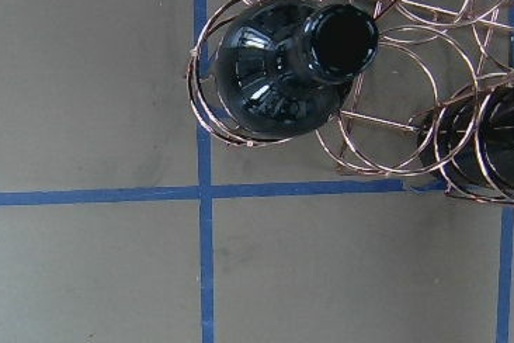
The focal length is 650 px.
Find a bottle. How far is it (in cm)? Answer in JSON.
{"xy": [282, 89], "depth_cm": 31.7}
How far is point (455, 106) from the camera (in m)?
0.43
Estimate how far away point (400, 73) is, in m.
0.49
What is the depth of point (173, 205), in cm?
50.1
